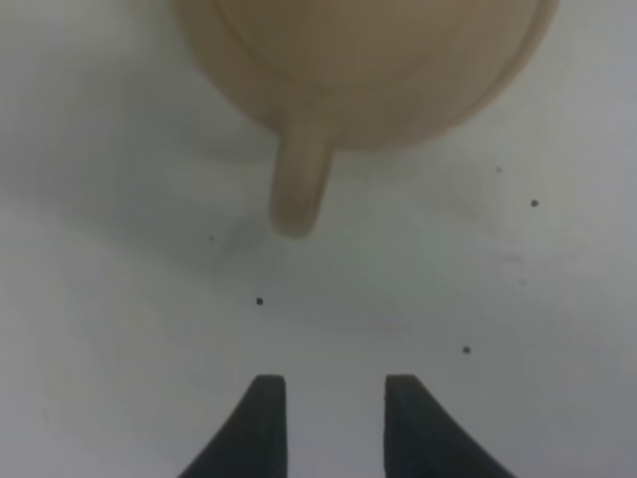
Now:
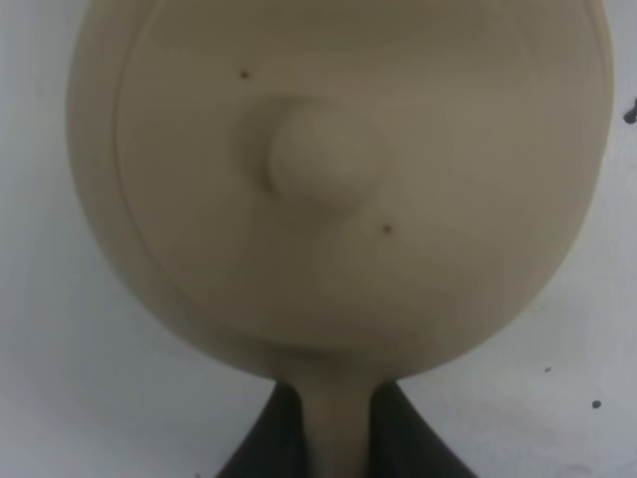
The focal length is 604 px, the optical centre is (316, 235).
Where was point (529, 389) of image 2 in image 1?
[483, 184]
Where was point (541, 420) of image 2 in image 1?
[490, 211]
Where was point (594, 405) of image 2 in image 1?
[533, 204]
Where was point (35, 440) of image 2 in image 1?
[71, 202]
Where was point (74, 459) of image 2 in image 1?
[103, 221]
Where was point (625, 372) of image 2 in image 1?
[561, 173]
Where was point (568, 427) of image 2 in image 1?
[510, 218]
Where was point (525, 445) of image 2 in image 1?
[473, 231]
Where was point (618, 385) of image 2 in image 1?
[554, 184]
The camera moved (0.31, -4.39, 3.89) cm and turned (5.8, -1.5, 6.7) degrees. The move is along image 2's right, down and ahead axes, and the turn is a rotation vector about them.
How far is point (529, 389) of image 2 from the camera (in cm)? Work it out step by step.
Same point in image 1: (483, 184)
Lens distortion: small
Corrected for the turn = (483, 184) rotated by (-5.8, 1.5, -6.7) degrees = (496, 225)
Disparity in y = 225 − 389 = -164 px
Pixels from centre = 225 − 235 = -10 px
Depth = (focal length × move down − pixels from centre × move ahead) / disparity = (604 × (-4.39) − (-10) × 3.89) / (-164) = (-2651.56 − (-38.9)) / (-164) = -2612.66 / (-164) = 15.9 cm
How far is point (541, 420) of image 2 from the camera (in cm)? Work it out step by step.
Same point in image 1: (490, 211)
Lens distortion: small
Corrected for the turn = (490, 211) rotated by (-5.8, 1.5, -6.7) degrees = (507, 251)
Disparity in y = 251 − 420 = -169 px
Pixels from centre = 251 − 235 = 16 px
Depth = (focal length × move down − pixels from centre × move ahead) / disparity = (604 × (-4.39) − 16 × 3.89) / (-169) = (-2651.56 − 62.24) / (-169) = -2713.8 / (-169) = 16.1 cm
